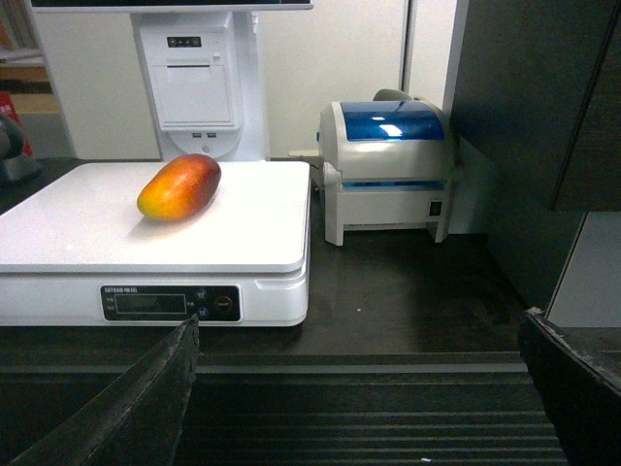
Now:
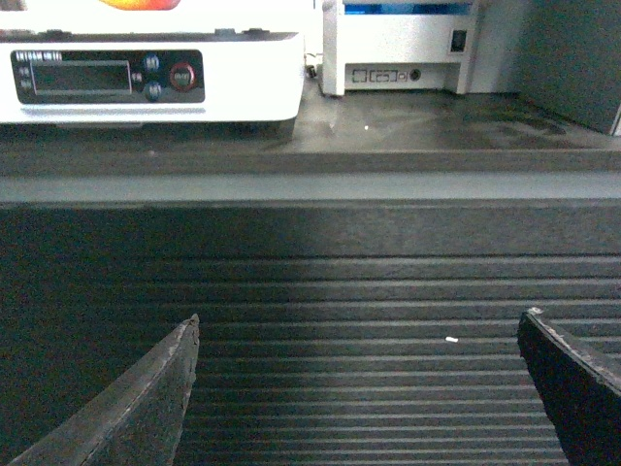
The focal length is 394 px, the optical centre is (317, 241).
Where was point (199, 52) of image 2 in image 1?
[236, 288]
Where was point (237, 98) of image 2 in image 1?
[262, 314]
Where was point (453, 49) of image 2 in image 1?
[431, 214]
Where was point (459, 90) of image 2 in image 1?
[437, 240]
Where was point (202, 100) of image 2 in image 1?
[238, 319]
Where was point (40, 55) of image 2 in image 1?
[121, 289]
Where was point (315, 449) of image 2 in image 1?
out of view
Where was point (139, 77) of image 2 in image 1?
[192, 304]
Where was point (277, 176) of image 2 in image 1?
[292, 366]
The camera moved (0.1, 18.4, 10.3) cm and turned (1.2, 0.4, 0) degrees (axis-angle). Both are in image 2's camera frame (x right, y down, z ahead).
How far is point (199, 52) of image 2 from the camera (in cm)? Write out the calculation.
Same point in image 1: (236, 288)
Lens distortion: small
With the camera's turn undone = (236, 288) rotated by (-1.2, -0.4, 0) degrees = (233, 296)
Shift in y = 296 - 52 = 244 px
Pixels from centre = 296 - 241 = 55 px
Depth = (focal length × move down - pixels from centre × move ahead) / shift = (394 × 18.4 - 55 × 10.3) / 244 = (7249.6 - 566.5) / 244 = 6683.1 / 244 = 27.4 cm
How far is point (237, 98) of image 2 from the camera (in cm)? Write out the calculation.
Same point in image 1: (262, 314)
Lens distortion: small
With the camera's turn undone = (262, 314) rotated by (-1.2, -0.4, 0) degrees = (259, 323)
Shift in y = 323 - 98 = 225 px
Pixels from centre = 323 - 241 = 82 px
Depth = (focal length × move down - pixels from centre × move ahead) / shift = (394 × 18.4 - 82 × 10.3) / 225 = (7249.6 - 844.6) / 225 = 6405 / 225 = 28.5 cm
